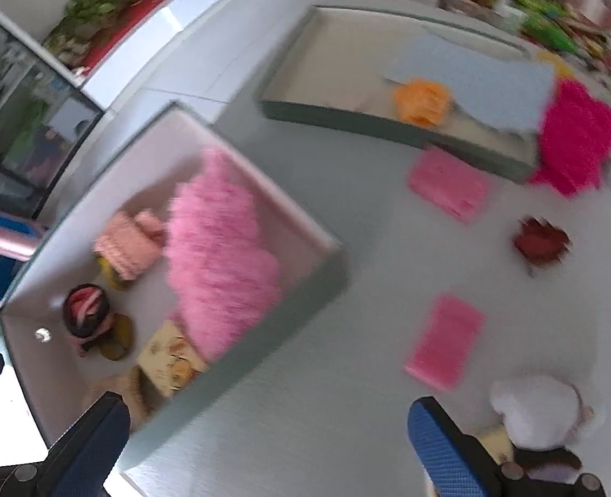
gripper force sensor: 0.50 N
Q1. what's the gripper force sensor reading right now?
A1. it's reading 0.50 N.

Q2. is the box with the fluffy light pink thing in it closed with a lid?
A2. no, it's open

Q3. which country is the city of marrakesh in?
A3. morocco

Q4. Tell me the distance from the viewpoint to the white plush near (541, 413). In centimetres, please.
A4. The white plush near (541, 413) lies at roughly 16.1 centimetres from the camera.

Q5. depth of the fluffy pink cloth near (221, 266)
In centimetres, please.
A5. The z-distance from the camera to the fluffy pink cloth near (221, 266) is 22.8 centimetres.

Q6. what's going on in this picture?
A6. a gripper is over a grey table with two open boxes and an assortment of small soft items, many of them pink.

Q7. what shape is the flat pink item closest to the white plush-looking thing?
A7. roughly rectangular

